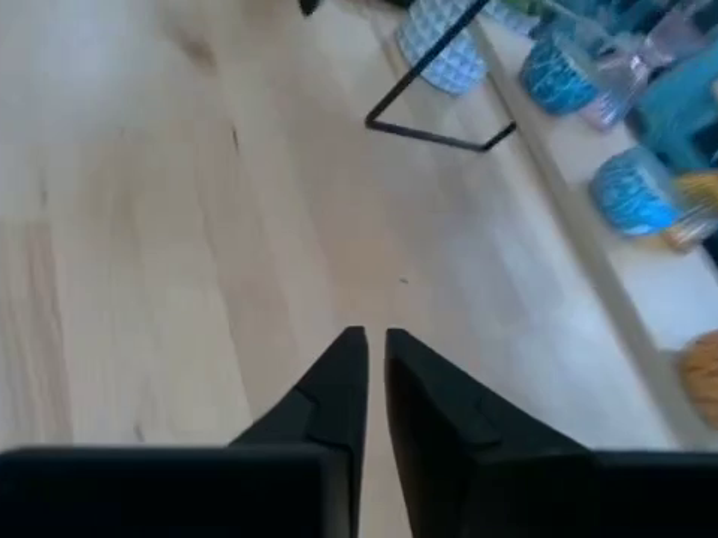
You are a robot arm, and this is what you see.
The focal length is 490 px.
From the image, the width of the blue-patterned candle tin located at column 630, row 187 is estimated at 5.8 cm.
